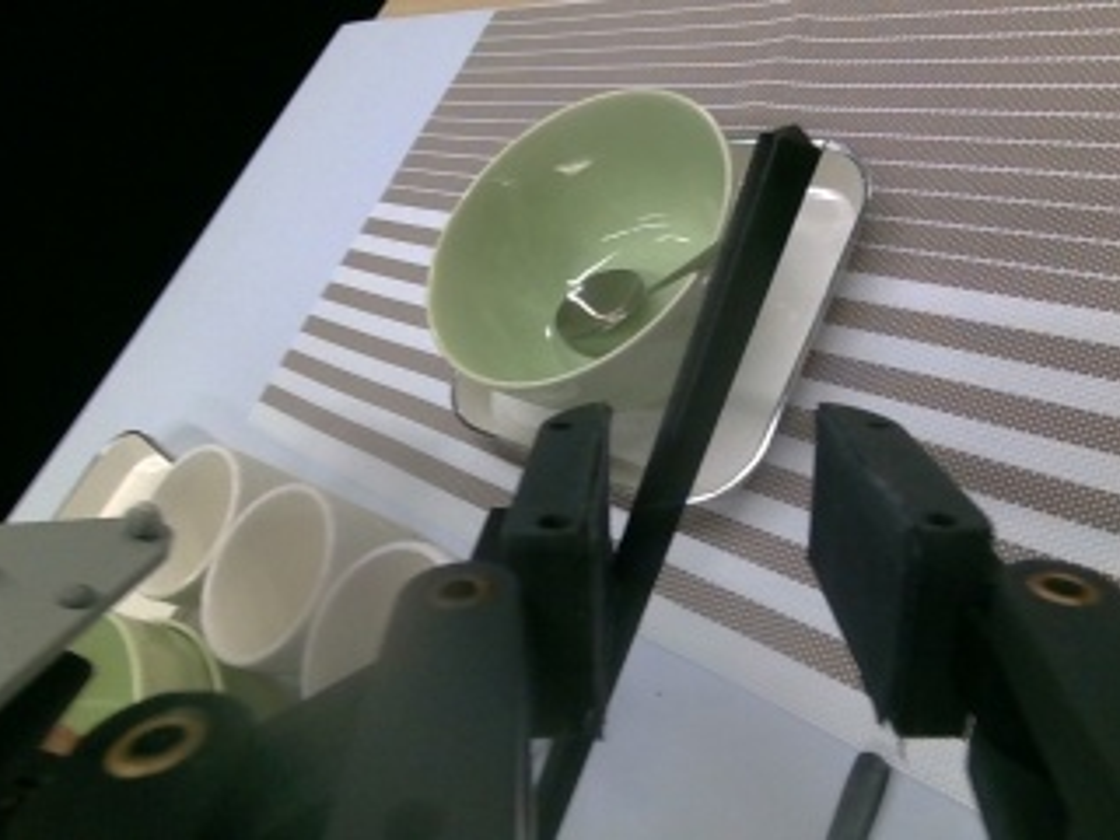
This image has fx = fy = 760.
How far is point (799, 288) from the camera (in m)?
0.284
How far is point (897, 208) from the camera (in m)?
0.282
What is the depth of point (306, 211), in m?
0.483
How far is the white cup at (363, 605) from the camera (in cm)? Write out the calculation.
Physical size ≈ 5.4 cm
Edges: (301, 689), (410, 544)
Size in the image = sqrt((410 - 301)^2 + (689 - 544)^2) = 181 px
Depth = focal length * physical size / size in the image = 760 * 5.4 / 181 = 22.7 cm
